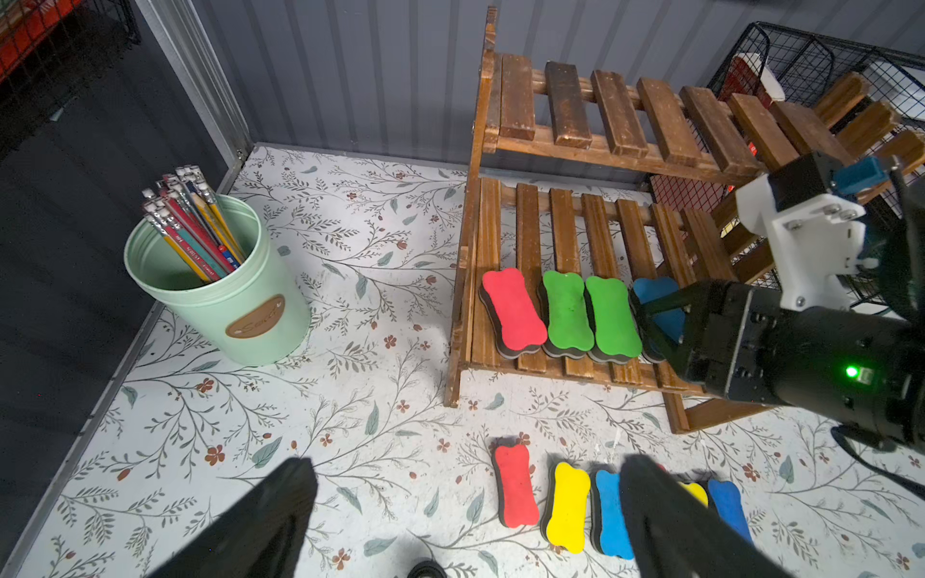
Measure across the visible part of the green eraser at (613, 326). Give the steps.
Real span ≈ 7.1 cm
Edge pixels: (611, 278), (616, 362)
Apparent span = √((616 - 611)² + (362 - 278)²) = 84 px
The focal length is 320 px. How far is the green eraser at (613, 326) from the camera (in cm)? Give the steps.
Depth = focal length × real span / apparent span = 320 × 7.1 / 84 = 27.0 cm
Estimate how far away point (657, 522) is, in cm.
7.8
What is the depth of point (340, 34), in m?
0.475
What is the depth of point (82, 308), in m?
0.354
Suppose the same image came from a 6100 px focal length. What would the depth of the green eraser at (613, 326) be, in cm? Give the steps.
Depth = focal length × real span / apparent span = 6100 × 7.1 / 84 = 515.6 cm
